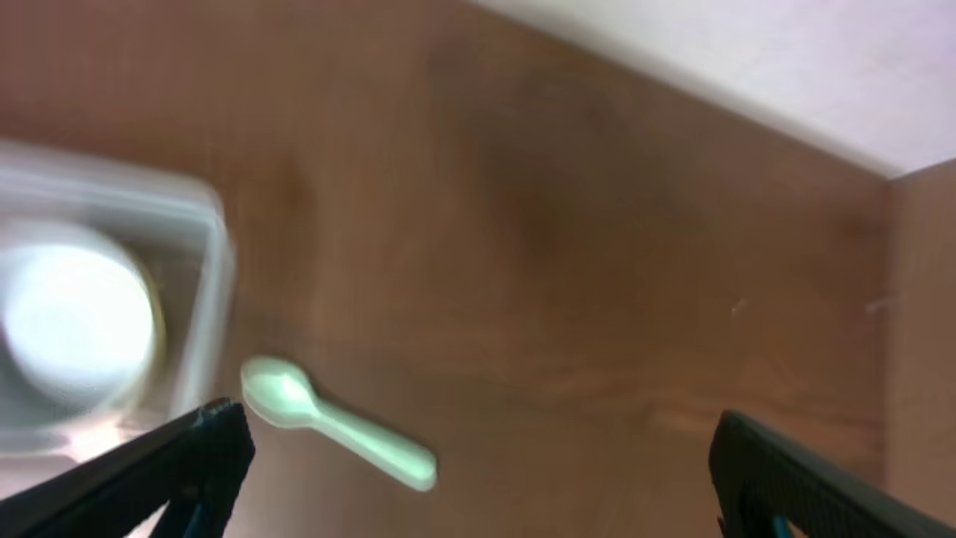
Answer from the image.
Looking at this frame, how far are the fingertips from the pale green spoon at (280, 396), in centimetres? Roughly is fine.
I'd put it at 30 centimetres.
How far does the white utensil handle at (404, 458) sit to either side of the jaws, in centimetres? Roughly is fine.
Close to 5 centimetres left.
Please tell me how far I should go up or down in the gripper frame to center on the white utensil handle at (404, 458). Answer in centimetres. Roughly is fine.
The gripper should go 21 centimetres down.
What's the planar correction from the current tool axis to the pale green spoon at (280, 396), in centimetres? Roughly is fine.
It's 14 centimetres left and 16 centimetres down in the gripper's frame.
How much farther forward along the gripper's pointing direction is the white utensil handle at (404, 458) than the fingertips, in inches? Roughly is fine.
That'd be 8 inches.
